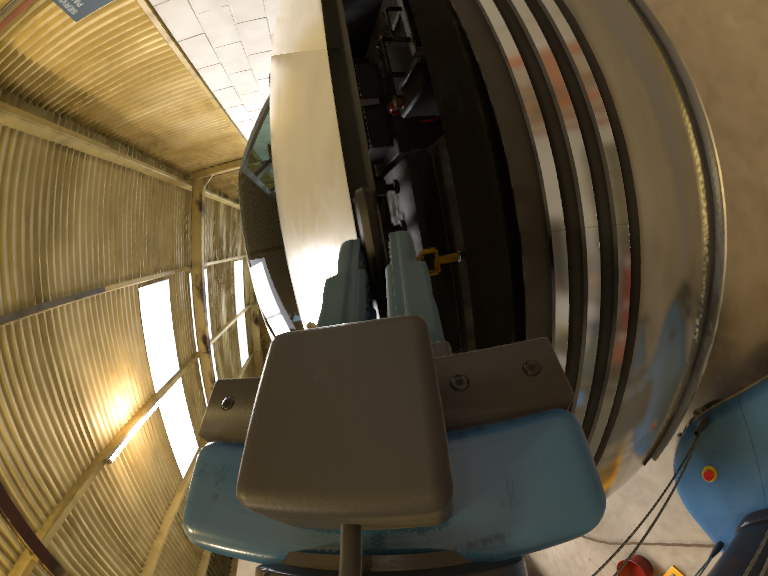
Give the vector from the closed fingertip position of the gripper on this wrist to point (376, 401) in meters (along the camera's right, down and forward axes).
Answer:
(0.001, 0.032, -0.114)

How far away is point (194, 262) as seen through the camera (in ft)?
15.981

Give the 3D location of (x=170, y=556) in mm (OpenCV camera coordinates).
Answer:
(-3206, 4032, 2527)

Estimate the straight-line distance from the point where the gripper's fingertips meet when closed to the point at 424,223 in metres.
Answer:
0.479

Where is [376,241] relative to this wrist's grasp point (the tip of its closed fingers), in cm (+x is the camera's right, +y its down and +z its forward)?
(-0.1, -0.6, -1.6)

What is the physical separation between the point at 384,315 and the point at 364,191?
0.060 metres

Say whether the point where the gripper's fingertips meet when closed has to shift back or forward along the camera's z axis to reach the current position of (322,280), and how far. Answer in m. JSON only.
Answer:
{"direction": "forward", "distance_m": 0.093}

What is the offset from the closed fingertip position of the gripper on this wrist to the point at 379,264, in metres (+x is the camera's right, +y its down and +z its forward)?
(0.000, 0.004, -0.014)

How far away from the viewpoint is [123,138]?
2428 millimetres

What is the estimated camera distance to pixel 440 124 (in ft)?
2.533

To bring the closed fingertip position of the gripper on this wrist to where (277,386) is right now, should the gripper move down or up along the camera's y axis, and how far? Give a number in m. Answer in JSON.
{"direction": "down", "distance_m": 0.032}

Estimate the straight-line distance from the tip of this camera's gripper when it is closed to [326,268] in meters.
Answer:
0.086

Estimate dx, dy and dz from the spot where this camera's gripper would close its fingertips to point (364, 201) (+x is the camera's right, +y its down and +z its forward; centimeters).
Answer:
(-0.7, -2.5, -1.8)

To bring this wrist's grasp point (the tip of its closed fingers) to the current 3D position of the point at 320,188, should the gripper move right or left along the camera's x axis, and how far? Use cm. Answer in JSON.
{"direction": "left", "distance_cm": 4.3}

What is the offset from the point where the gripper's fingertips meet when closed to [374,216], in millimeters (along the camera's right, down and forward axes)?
(-2, -18, -17)

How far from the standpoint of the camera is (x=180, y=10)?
1028mm

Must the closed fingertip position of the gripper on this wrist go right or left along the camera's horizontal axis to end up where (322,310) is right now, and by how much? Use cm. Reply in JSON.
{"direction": "left", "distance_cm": 2.1}

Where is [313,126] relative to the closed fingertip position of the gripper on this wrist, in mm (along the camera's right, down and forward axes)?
(-48, -100, 38)
